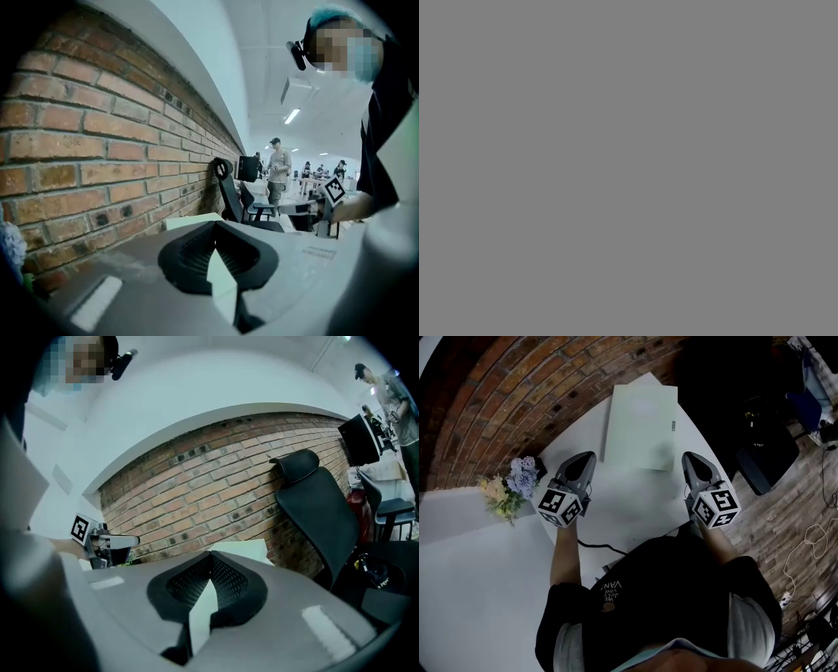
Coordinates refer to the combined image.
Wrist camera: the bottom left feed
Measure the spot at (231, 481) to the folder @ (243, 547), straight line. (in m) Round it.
0.33 m

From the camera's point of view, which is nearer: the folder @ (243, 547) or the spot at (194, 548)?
the folder @ (243, 547)

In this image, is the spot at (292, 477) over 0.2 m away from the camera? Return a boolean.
true

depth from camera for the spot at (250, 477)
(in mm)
507 mm

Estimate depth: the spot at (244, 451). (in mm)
515 mm

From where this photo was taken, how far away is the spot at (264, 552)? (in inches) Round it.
12 in

